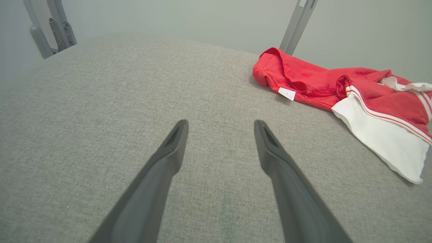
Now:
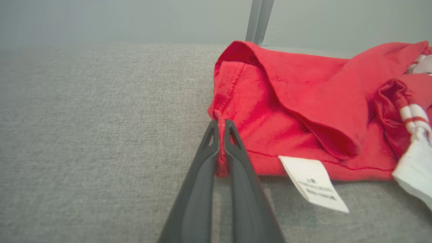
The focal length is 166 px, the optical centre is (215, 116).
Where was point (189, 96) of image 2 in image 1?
[244, 69]
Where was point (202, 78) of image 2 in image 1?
[250, 65]
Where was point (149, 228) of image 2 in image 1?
[231, 99]
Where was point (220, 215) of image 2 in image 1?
[257, 103]
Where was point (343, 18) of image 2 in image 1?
[355, 56]
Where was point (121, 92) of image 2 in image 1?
[212, 61]
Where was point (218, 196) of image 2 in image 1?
[256, 98]
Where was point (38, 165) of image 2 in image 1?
[185, 76]
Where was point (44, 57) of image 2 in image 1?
[165, 40]
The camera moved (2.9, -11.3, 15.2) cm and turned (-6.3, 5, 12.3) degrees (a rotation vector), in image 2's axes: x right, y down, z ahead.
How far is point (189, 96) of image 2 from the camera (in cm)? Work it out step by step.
Same point in image 1: (244, 69)
Lens distortion: small
Without the rotation = (244, 69) rotated by (6.3, -5, -12.3) degrees = (217, 45)
Parallax in y = 45 - 96 = -51 px
Pixels from centre = 45 - 116 = -71 px
Depth = (focal length * move down - pixels from centre * move ahead) / parallax = (166 * (-11.3) - (-71) * 15.2) / (-51) = (-1875.8 - (-1079.2)) / (-51) = -796.6 / (-51) = 15.6 cm
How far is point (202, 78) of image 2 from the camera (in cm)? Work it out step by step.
Same point in image 1: (250, 65)
Lens distortion: small
Without the rotation = (250, 65) rotated by (6.3, -5, -12.3) degrees = (222, 40)
Parallax in y = 40 - 78 = -38 px
Pixels from centre = 40 - 116 = -76 px
Depth = (focal length * move down - pixels from centre * move ahead) / parallax = (166 * (-11.3) - (-76) * 15.2) / (-38) = (-1875.8 - (-1155.2)) / (-38) = -720.6 / (-38) = 19.0 cm
